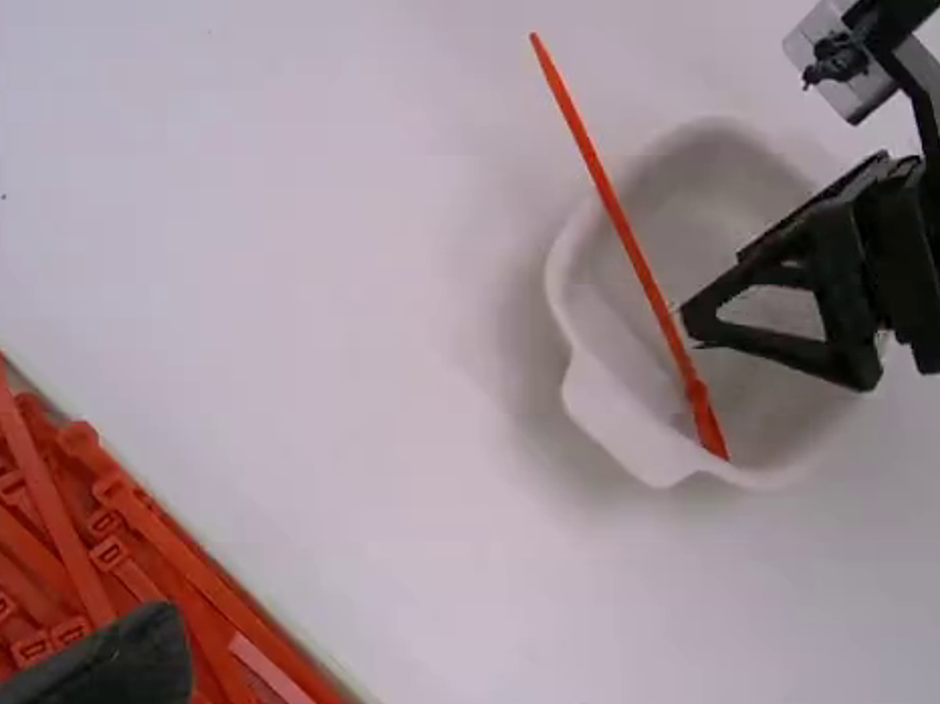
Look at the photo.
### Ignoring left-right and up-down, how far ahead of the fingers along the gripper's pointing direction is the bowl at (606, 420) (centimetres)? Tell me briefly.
Close to 18 cm.

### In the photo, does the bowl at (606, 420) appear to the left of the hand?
No.

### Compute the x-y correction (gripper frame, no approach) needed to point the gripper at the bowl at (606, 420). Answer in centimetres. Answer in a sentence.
The gripper should go 1 cm to the right and 8 cm down.

